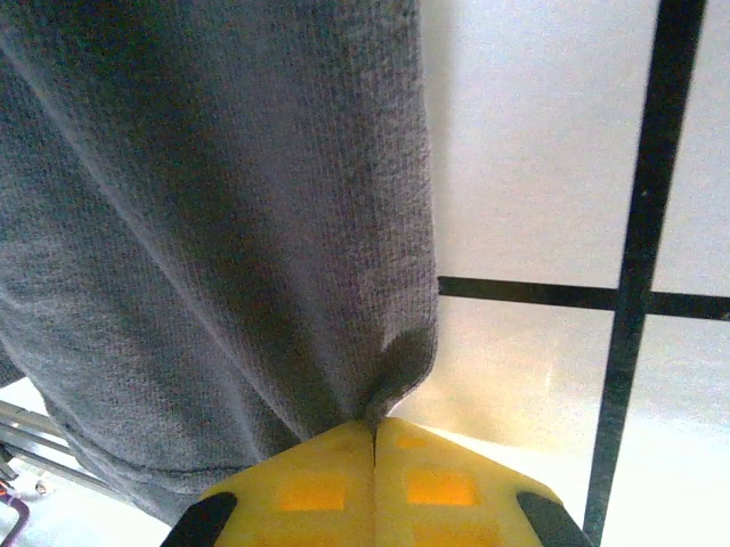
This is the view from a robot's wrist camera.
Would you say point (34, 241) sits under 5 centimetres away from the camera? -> no
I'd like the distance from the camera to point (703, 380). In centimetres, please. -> around 6.7 centimetres
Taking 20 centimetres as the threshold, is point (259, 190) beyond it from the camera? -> no
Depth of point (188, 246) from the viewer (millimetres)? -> around 85 millimetres
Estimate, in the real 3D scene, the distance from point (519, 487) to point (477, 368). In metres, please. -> around 0.025 metres
